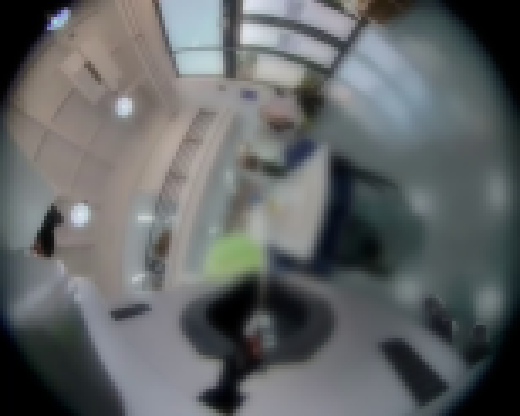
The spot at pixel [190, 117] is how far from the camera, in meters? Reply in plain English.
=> 3.41 meters from the camera.
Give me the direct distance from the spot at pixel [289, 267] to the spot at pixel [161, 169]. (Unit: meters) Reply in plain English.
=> It comes to 4.43 meters.
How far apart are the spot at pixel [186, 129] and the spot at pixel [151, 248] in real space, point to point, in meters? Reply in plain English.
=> Approximately 4.03 meters.
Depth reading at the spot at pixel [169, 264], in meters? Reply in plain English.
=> Looks like 2.66 meters.
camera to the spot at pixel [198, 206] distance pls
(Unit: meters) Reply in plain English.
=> Somewhere near 3.19 meters.
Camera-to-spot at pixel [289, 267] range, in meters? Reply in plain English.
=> 0.92 meters from the camera.
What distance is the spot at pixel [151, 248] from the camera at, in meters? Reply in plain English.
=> Around 2.98 meters.
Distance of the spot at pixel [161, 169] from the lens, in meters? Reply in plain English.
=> Estimated at 3.17 meters.
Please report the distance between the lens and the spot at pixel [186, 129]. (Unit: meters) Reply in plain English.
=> It's about 3.36 meters away.
